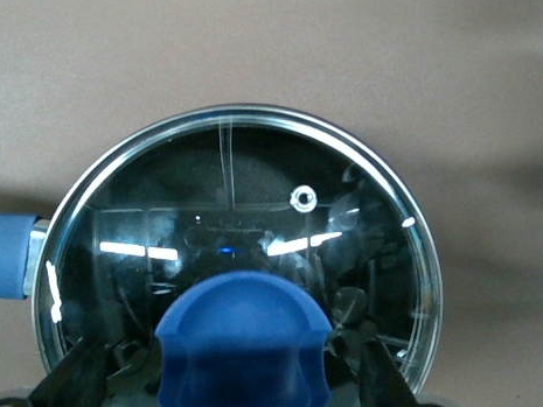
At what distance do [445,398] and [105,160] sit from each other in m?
0.258

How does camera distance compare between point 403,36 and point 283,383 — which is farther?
point 403,36

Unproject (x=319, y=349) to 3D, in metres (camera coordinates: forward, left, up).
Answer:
(0.146, -0.015, -0.047)

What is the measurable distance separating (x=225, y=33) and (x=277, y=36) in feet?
0.097

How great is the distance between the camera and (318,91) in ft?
0.872

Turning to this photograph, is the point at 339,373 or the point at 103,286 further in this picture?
the point at 103,286

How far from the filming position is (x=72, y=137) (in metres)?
0.259

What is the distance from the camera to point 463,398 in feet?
0.976

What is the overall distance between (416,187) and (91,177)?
188 millimetres

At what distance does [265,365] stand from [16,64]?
0.724 ft

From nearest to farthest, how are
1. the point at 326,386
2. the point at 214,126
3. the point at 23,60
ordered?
the point at 326,386 < the point at 214,126 < the point at 23,60

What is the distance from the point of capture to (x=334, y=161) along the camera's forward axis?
184mm

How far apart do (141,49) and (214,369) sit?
0.616 ft

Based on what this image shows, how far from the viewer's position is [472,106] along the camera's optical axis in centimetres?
27.4

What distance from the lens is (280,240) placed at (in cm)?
18.3

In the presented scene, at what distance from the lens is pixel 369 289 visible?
19.0 cm

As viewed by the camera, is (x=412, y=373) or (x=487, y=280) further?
(x=487, y=280)

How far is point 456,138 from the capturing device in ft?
0.904

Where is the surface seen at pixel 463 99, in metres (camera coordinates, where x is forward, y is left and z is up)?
(0.273, -0.115, 0.063)

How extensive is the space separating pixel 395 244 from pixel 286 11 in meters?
0.152

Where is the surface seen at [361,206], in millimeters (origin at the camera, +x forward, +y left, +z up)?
(186, -37, -1)

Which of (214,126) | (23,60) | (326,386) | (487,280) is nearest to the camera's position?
(326,386)

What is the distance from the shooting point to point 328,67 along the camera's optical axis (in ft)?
0.868
